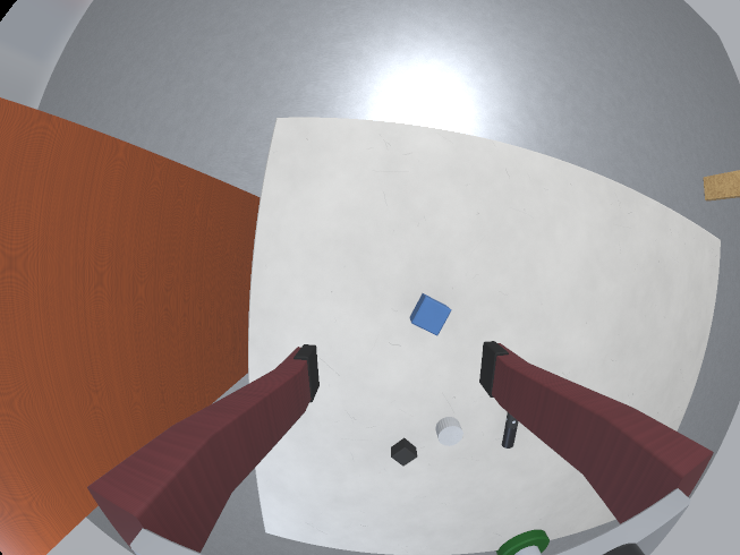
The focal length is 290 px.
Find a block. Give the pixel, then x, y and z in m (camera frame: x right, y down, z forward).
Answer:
(430,314), at (0.050, 0.031, 0.234)

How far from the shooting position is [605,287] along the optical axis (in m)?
0.245

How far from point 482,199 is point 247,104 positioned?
142.2cm

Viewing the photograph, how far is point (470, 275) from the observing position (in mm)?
255

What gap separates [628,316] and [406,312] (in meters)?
0.278

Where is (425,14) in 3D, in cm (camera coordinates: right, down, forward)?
(28.6, -144.0, 108.0)

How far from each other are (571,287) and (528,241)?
72mm

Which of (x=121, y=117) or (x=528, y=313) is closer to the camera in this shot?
(x=528, y=313)

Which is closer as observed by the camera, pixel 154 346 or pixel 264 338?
pixel 264 338

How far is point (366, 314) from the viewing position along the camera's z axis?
0.864ft

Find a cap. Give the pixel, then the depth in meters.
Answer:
(449,430), 0.248 meters

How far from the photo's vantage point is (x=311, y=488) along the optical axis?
0.284 metres

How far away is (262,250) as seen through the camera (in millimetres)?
265

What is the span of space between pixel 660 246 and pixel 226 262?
2.926 feet

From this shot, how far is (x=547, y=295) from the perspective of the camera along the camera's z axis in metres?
0.251

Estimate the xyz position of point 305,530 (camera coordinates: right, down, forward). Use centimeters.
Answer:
(-9.7, 36.4, 29.3)

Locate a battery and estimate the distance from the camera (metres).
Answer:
(509, 432), 0.250 metres

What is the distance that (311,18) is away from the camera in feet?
3.670

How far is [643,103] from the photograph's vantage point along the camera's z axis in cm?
100.8

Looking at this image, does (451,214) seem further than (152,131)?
No
